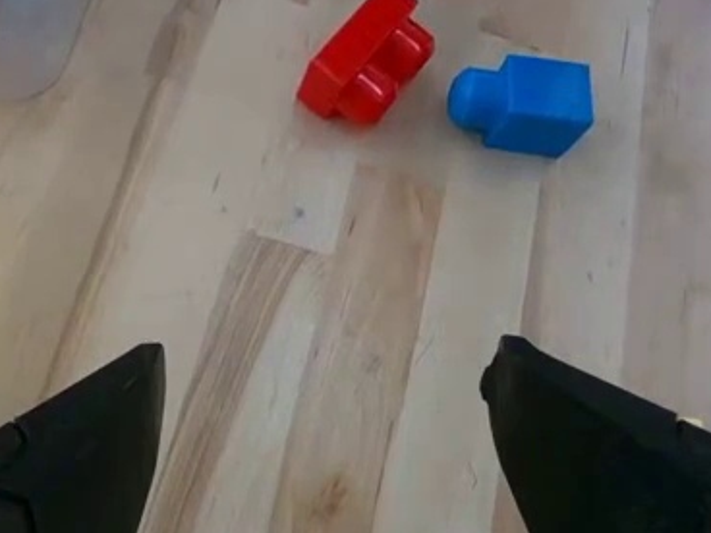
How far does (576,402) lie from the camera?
0.084 meters

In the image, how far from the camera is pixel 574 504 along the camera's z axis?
0.277 ft

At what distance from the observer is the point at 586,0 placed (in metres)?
0.352

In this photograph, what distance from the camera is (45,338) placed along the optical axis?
0.794ft

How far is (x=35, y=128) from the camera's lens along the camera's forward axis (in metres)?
0.269

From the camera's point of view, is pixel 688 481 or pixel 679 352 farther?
pixel 679 352

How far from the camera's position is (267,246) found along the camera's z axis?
10.77 inches

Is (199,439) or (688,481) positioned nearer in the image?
(688,481)

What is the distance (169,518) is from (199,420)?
0.038m

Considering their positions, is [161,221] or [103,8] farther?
[103,8]

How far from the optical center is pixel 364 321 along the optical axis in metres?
0.272

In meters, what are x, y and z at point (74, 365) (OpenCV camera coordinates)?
(-0.114, 0.041, 0.241)

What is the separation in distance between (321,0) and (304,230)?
0.420ft

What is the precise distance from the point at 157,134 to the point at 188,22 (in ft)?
0.214

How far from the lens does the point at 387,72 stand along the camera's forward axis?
29.5 cm

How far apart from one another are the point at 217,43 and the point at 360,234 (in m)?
0.120

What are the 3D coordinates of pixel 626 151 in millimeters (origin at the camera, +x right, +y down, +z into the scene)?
(131, -56, 326)
